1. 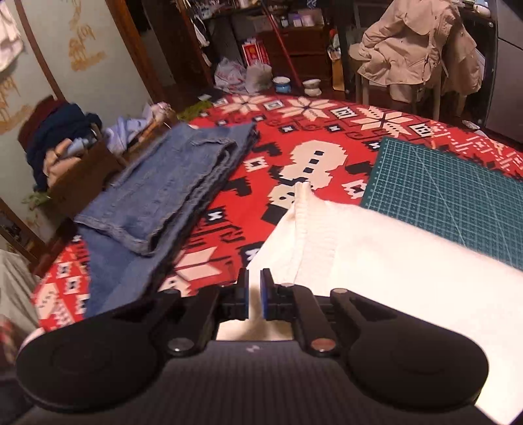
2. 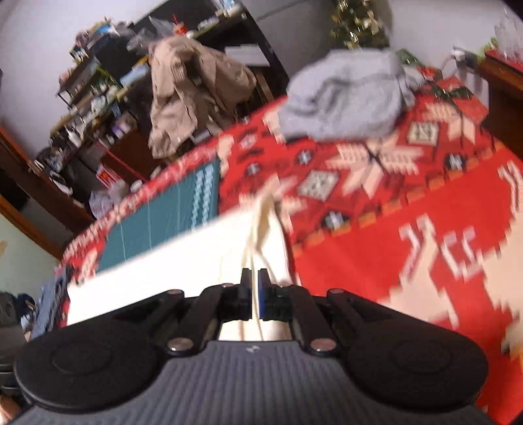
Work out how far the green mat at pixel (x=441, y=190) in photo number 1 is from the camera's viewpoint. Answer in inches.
About 8.1 inches.

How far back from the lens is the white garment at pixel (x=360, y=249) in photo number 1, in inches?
7.1 inches or so.

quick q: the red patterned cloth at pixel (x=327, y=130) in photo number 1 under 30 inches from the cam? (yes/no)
yes

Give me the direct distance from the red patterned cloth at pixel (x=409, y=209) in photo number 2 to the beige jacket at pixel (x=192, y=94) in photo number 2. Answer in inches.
About 37.8 inches.

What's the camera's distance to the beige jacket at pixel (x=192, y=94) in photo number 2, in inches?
Roughly 35.2 inches.

